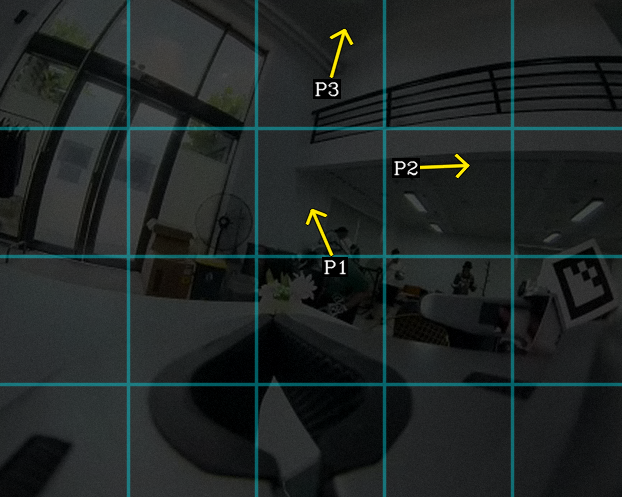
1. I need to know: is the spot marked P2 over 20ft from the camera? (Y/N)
N
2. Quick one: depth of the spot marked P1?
About 14.0ft.
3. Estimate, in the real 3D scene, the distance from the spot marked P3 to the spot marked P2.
That's roughly 11.9ft.
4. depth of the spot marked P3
About 10.5ft.
